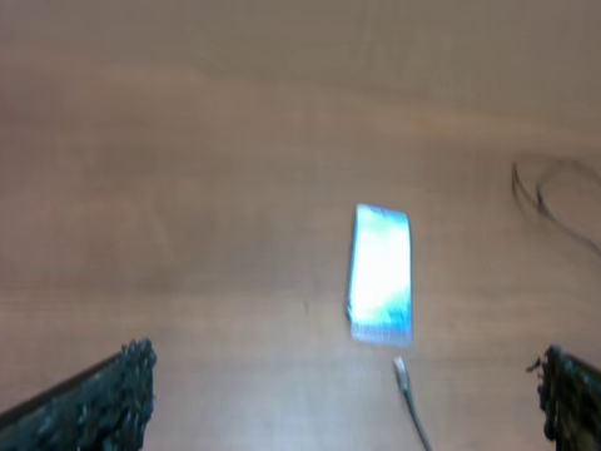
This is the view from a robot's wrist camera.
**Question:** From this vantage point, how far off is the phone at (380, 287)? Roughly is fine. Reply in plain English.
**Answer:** Along the camera's viewing axis, the phone at (380, 287) is 49 cm out.

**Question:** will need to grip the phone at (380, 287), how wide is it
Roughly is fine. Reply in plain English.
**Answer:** The phone at (380, 287) is roughly 8 cm across.

